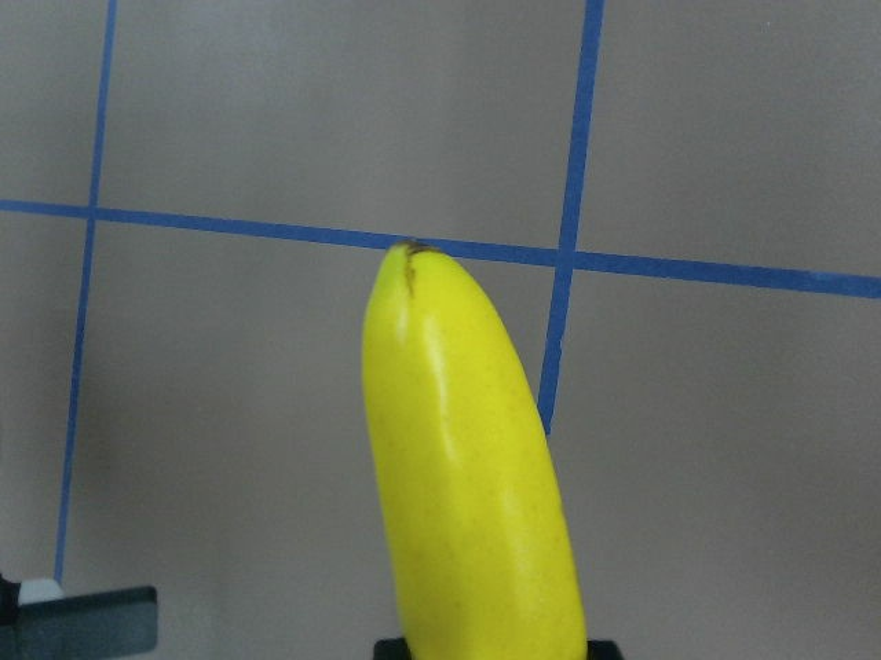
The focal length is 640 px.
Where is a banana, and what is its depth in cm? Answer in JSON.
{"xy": [468, 497], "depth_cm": 13.4}
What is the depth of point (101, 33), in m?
0.52
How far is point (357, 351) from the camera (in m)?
0.42
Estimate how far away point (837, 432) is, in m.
0.30
